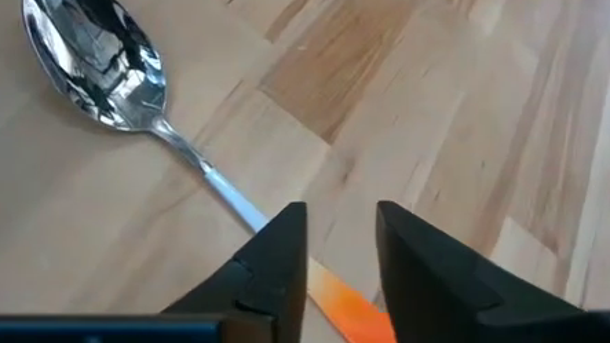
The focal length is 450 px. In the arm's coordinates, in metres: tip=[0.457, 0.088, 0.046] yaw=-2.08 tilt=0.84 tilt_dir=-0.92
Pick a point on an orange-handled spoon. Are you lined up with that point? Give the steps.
Orange-handled spoon: pixel (137, 87)
Going straight down, the gripper lands at: (272, 257)
Gap right in the image ≈ -0.052 m
Gap up in the image ≈ 0.048 m
Image right, in the arm's axes = (cos(yaw), sin(yaw)) = (cos(-2.08), sin(-2.08)) = (-0.487, -0.873)
Image up, in the arm's axes = (-sin(yaw), cos(yaw)) = (0.873, -0.487)
Move = gap right × image right + gap up × image up = -0.052 × (-0.487, -0.873) + 0.048 × (0.873, -0.487) = (0.067, 0.022) m
Target = tip + move = (0.457, 0.088) + (0.067, 0.022) = (0.524, 0.110) m
Distance to move = √(0.067² + 0.022²) = 0.071 m
Lined up (within 0.02 m)? 0.071 ≥ 0.02, so no
